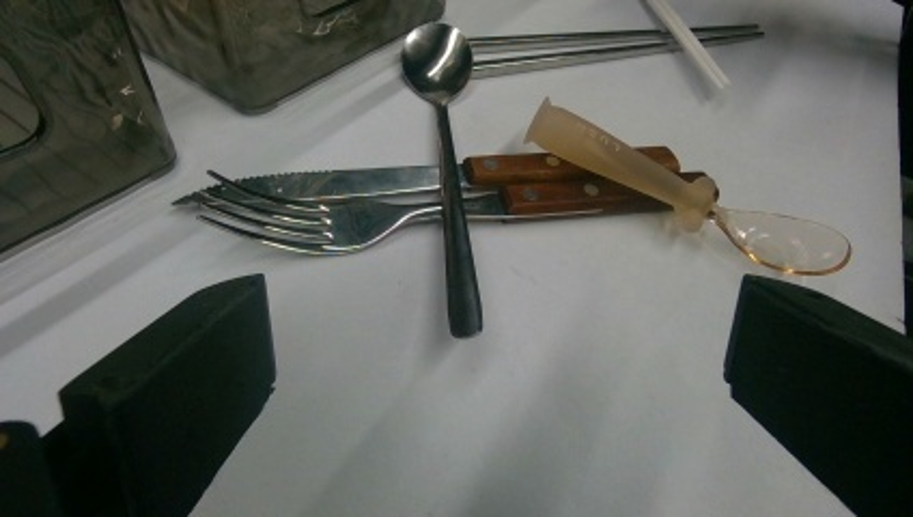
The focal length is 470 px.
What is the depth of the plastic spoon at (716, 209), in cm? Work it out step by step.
True size ≈ 12.7 cm
Endpoints: (530, 126), (842, 266)
Apparent size = √((842 - 530)² + (266 - 126)²) = 342 px
Distance = focal length · true size / apparent size = 470 · 12.7 / 342 = 17.5 cm
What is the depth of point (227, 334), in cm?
7.0
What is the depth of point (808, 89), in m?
0.289
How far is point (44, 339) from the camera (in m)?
0.134
